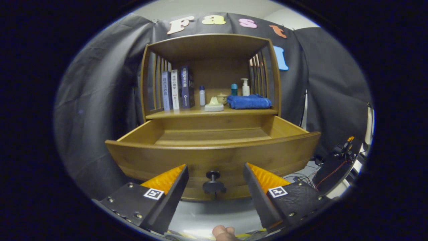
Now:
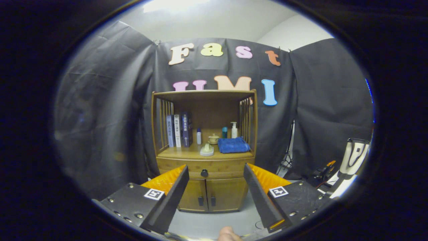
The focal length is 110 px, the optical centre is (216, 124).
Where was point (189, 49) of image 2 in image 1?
[189, 20]
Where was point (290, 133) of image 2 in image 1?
[303, 103]
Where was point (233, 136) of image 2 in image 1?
[245, 94]
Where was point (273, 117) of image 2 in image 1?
[286, 82]
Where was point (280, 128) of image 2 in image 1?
[294, 96]
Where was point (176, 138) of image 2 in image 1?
[173, 98]
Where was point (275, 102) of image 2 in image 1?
[287, 68]
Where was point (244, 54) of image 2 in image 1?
[248, 24]
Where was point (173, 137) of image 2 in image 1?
[169, 97]
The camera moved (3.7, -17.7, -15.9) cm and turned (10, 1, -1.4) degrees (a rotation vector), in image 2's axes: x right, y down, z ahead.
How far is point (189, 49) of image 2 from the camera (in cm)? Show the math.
Same point in image 1: (189, 20)
Lens distortion: too large to triangulate
Depth by eye ≈ 90.4 cm
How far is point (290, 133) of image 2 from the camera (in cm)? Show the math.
Same point in image 1: (303, 103)
Lens distortion: too large to triangulate
Depth by eye ≈ 103.2 cm
